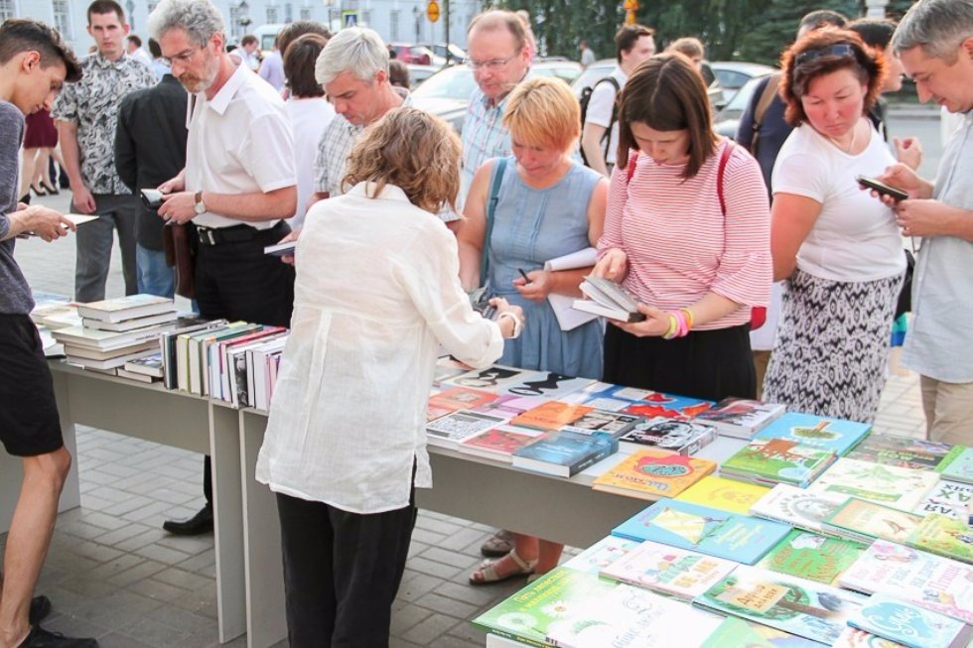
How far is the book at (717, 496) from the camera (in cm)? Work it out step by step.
Endpoints: (675, 499), (770, 489)
True size ≈ 20.8 cm
Size in the image = sqrt((770 - 675)^2 + (499 - 489)^2) = 96 px
Focal length ≈ 990 px
Distance = focal length * true size / size in the image = 990 * 20.8 / 96 = 214.5 cm
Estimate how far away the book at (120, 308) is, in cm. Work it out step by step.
Endpoints: (80, 316), (173, 300)
True size ≈ 31.6 cm
Size in the image = sqrt((173 - 80)^2 + (316 - 300)^2) = 94 px
Distance = focal length * true size / size in the image = 990 * 31.6 / 94 = 332.8 cm
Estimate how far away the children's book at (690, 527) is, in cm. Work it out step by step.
Endpoints: (611, 534), (791, 527)
True size ≈ 35.6 cm
Size in the image = sqrt((791 - 611)^2 + (534 - 527)^2) = 180 px
Distance = focal length * true size / size in the image = 990 * 35.6 / 180 = 195.8 cm
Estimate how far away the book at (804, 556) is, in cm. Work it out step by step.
Endpoints: (757, 565), (865, 547)
True size ≈ 20.4 cm
Size in the image = sqrt((865 - 757)^2 + (565 - 547)^2) = 109 px
Distance = focal length * true size / size in the image = 990 * 20.4 / 109 = 185.3 cm
